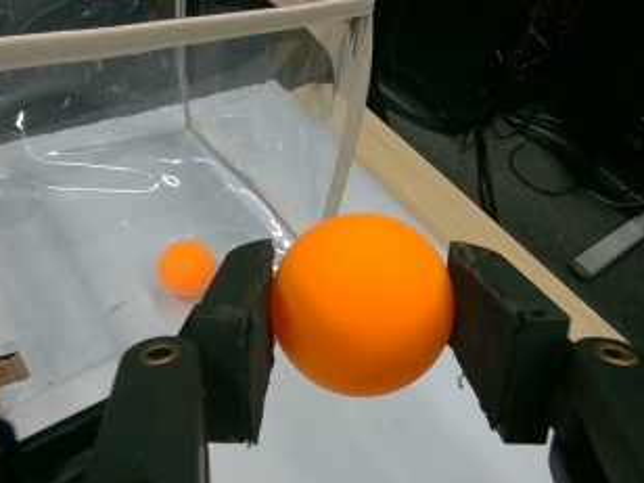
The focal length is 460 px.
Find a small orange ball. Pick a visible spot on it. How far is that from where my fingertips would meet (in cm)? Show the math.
Where the fingertips would meet: at (359, 276), depth ≈ 11.2 cm
Small orange ball: at (187, 264), depth ≈ 31.4 cm
Forward = object depth - fingertip depth = 31.4 - 11.2 = 20.2 cm
Right of the fingertips ≈ -10.3 cm
Down from the fingertips ≈ 0.4 cm
Distance = √(forward² + right² + down²) = √(20.2² + (-10.3)² + 0.4²) = 22.7 cm
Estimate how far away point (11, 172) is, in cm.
37.6
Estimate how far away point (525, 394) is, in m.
0.072
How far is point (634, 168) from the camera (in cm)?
163.7
